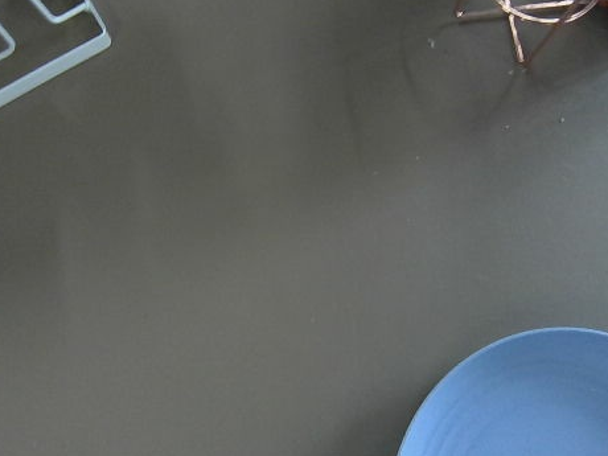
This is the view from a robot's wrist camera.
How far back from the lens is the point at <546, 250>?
Maybe 41.3cm.
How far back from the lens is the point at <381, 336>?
Maybe 39.8cm.
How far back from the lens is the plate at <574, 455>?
Maybe 38.1cm.
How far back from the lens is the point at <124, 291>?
Maybe 40.0cm.
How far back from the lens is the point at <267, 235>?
Maybe 41.0cm.
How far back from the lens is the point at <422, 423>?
Maybe 37.0cm.
